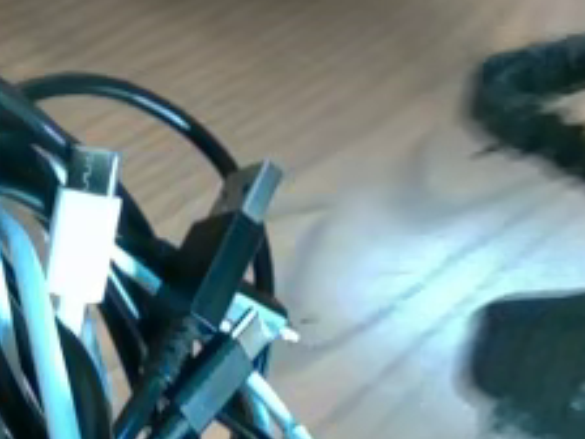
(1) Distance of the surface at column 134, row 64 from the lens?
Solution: approximately 26.6 centimeters
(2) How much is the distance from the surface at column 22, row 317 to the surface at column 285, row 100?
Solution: approximately 23.5 centimeters
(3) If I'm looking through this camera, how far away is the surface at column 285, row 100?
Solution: approximately 32.1 centimeters
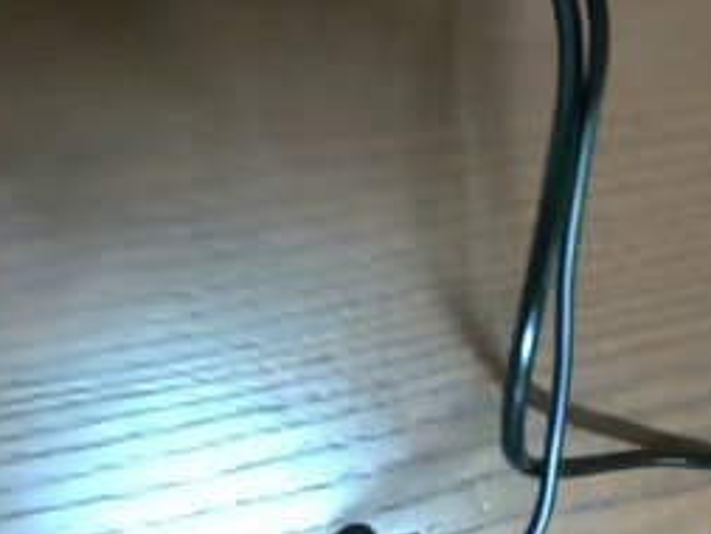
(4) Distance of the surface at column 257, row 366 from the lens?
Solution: approximately 18.4 centimeters
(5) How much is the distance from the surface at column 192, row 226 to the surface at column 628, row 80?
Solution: approximately 9.4 centimeters
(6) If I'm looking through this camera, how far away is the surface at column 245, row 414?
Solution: approximately 18.6 centimeters
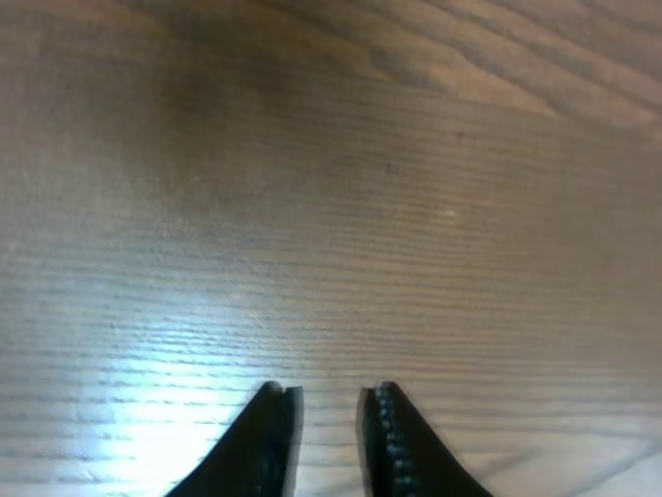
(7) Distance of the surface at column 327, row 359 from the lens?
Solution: approximately 20.2 centimeters
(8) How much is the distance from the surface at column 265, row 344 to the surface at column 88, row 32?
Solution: approximately 13.4 centimeters
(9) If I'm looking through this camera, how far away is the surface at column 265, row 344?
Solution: approximately 19.2 centimeters
